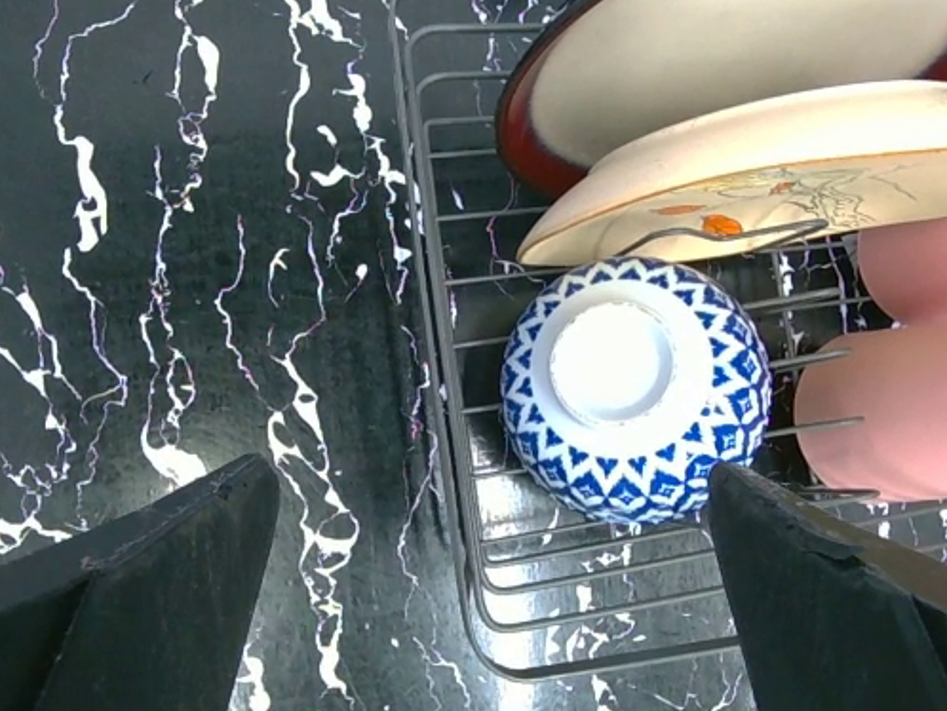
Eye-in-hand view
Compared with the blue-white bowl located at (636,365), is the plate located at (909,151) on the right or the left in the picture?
right
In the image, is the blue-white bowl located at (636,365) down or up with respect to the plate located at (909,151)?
down
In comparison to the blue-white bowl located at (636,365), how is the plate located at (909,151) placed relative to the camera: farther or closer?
closer
